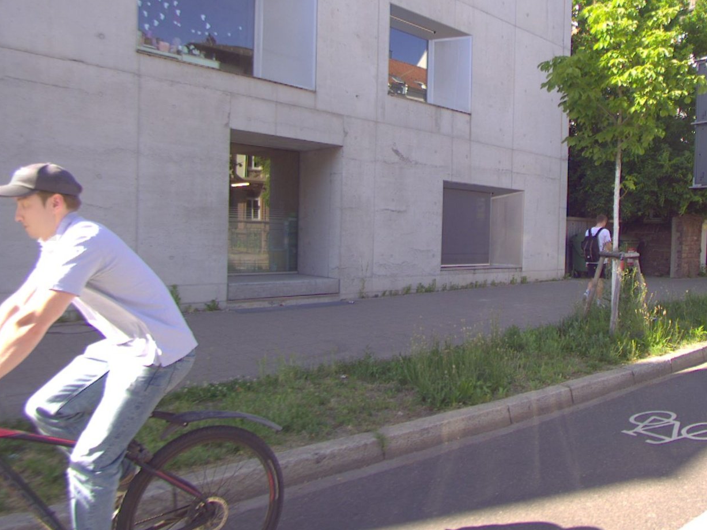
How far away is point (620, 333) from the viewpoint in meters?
7.19

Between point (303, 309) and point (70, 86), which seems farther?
point (303, 309)

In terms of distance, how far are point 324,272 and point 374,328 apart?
3885mm

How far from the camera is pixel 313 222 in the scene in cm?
1257

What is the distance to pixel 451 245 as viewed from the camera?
14.2 metres

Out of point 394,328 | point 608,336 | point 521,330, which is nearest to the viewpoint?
point 608,336

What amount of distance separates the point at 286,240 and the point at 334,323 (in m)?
4.45

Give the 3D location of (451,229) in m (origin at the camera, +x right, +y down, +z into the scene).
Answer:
(2.47, -0.86, 14.21)

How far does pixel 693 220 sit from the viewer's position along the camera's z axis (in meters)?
18.7

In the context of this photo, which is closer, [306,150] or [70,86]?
[70,86]

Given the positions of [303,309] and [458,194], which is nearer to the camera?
[303,309]

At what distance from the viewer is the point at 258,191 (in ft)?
49.0

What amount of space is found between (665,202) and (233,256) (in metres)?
13.5

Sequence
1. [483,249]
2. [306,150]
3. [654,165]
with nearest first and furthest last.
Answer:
[306,150] < [483,249] < [654,165]

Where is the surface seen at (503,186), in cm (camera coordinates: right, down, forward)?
(405, -203, 1502)

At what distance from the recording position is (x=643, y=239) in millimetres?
19762

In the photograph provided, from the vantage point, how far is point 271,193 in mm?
14322

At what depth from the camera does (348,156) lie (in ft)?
38.8

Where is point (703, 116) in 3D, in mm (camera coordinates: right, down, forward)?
(8745, -3576, 13260)

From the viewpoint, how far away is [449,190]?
46.1 ft

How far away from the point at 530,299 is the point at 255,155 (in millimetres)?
7660

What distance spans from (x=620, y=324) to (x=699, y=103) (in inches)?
346

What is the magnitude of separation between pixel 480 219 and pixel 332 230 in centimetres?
470
